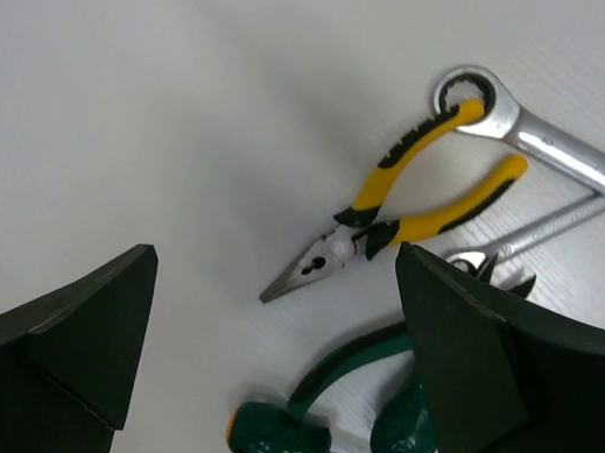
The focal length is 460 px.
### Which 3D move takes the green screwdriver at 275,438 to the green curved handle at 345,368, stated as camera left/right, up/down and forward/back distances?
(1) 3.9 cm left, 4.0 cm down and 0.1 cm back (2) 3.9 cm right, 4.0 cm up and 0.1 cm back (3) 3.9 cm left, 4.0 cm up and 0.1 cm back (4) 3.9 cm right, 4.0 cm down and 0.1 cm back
2

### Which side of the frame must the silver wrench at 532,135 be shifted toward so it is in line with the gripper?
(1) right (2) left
2

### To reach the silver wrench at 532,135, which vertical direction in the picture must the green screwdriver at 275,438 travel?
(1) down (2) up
2

